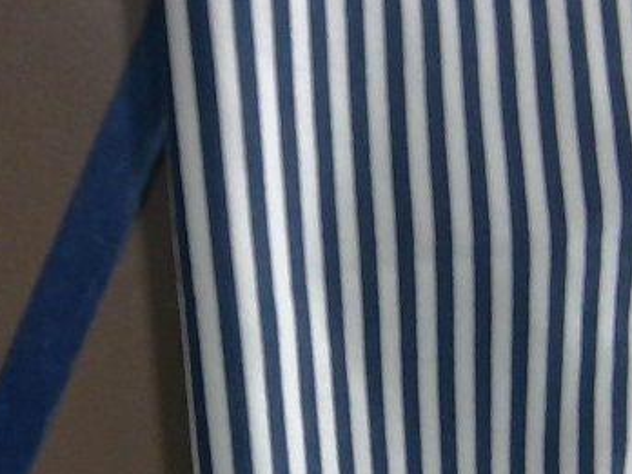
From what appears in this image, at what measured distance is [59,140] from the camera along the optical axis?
0.402 feet

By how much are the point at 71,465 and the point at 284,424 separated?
0.114 feet

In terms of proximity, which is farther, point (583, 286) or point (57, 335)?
point (583, 286)

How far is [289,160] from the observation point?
13.0 centimetres

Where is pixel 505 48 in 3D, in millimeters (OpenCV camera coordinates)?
(31, -31, 139)

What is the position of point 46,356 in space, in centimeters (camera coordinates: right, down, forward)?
(-4.2, 1.9, 12.9)

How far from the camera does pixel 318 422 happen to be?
14.2cm

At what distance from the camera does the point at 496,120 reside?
0.463ft

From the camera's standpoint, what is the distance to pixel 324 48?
12.9cm

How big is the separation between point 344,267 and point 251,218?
0.019 meters

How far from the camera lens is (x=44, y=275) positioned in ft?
0.414

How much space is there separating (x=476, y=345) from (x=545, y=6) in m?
0.058

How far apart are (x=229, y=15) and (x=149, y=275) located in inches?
1.63

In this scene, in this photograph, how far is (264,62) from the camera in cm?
12.5

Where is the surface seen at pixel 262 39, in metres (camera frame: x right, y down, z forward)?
(-0.008, -0.029, 0.124)

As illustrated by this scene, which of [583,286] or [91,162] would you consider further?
[583,286]

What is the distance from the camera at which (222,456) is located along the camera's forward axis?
139mm

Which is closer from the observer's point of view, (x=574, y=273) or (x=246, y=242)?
(x=246, y=242)

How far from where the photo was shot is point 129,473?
13.7 cm

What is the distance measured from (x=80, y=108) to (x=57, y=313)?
0.032 metres
